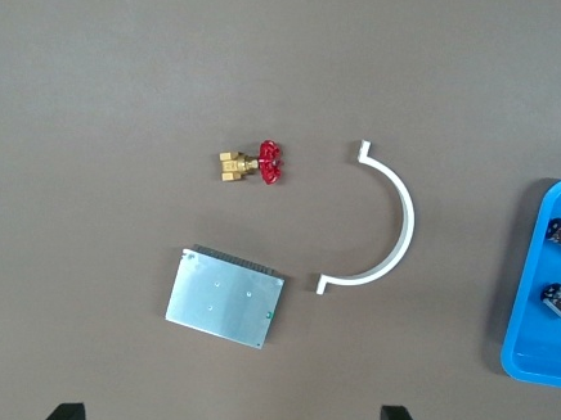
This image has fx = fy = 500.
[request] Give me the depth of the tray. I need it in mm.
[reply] 645
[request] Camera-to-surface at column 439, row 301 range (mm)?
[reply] 653
